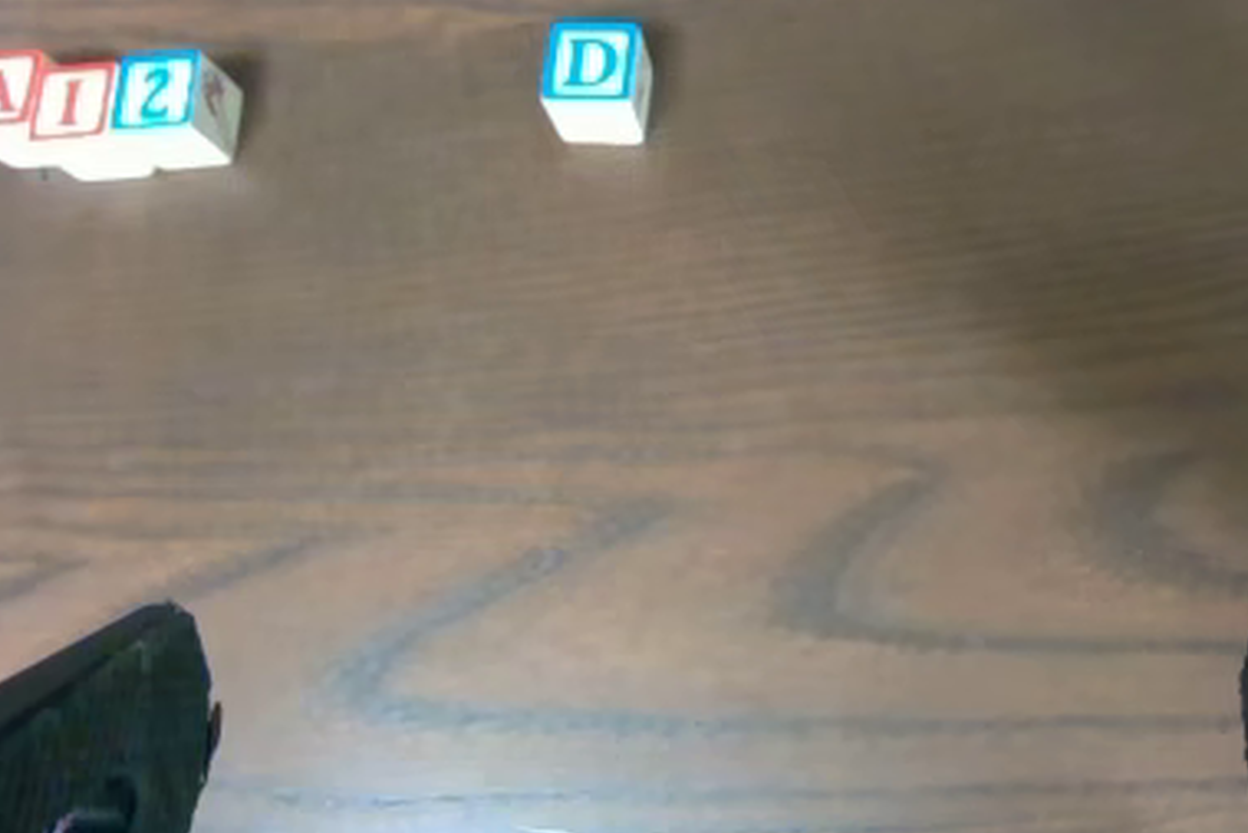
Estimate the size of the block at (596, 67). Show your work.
Actual size ≈ 4.0 cm
Opposite edges: (596, 21), (596, 143)
Size in the image = 143 - 21 = 122 px
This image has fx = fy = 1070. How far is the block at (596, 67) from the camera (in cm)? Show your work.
Distance = focal length × actual size / size in the image = 1070 × 4.0 / 122 = 35.1 cm
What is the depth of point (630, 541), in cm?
32.9
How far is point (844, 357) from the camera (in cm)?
34.0
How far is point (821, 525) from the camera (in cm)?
32.4
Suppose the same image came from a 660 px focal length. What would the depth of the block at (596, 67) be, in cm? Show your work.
Distance = focal length × actual size / size in the image = 660 × 4.0 / 122 = 21.6 cm
